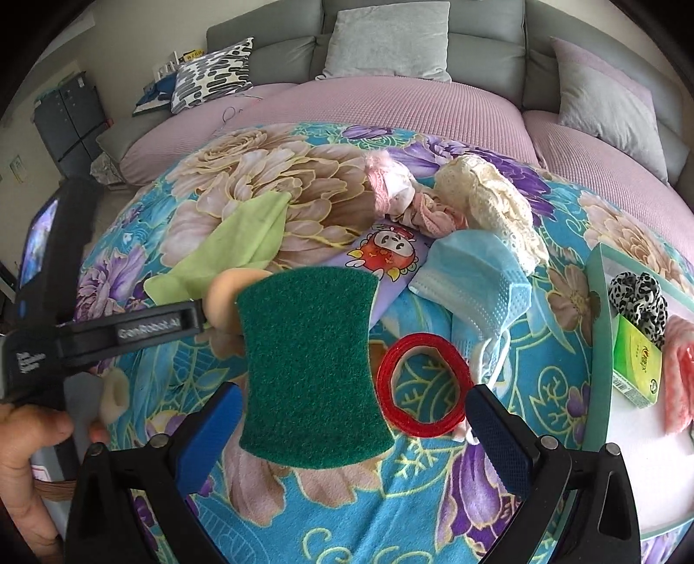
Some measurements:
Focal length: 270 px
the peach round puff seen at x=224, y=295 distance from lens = 6 inches
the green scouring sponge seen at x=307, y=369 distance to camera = 5 inches
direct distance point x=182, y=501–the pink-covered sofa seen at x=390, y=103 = 23 inches
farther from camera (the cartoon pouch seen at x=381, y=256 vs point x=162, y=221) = point x=162, y=221
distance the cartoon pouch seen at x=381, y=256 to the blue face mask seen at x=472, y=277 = 3 inches
